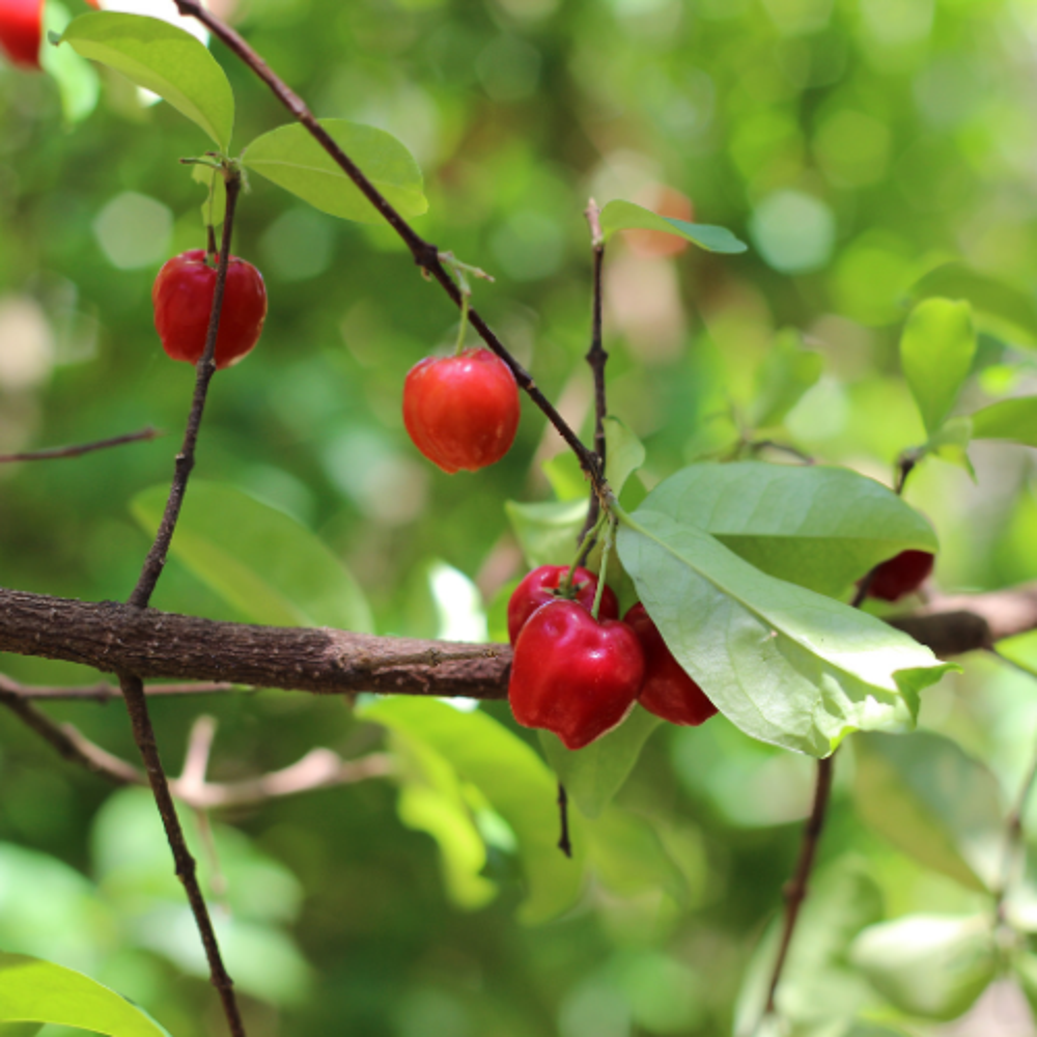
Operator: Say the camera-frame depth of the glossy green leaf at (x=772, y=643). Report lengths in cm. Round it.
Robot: 19 centimeters.
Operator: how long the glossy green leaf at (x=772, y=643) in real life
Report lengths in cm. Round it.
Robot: 5 centimeters.
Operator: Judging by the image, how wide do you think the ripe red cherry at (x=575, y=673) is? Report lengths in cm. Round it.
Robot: 2 centimeters.
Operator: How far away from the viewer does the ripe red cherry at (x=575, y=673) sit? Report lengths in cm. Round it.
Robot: 20 centimeters.
